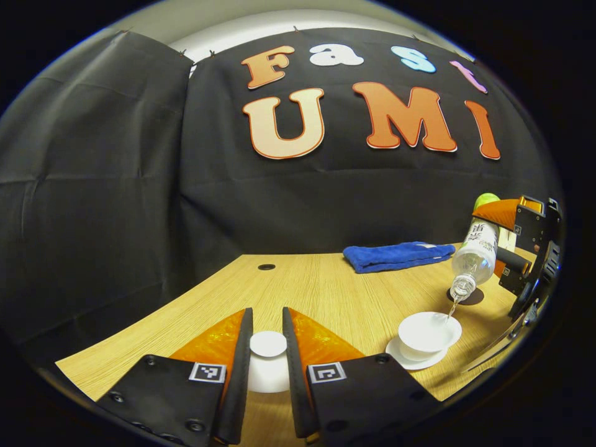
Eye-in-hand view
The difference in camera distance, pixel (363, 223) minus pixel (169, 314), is 0.413 meters.
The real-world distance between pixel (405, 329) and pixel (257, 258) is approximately 0.645 meters.
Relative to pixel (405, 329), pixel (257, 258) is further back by 0.574 meters.
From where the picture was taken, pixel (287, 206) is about 0.752 meters away.
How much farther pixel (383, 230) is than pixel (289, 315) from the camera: 0.556 meters.
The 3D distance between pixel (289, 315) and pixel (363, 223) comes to 0.626 meters.
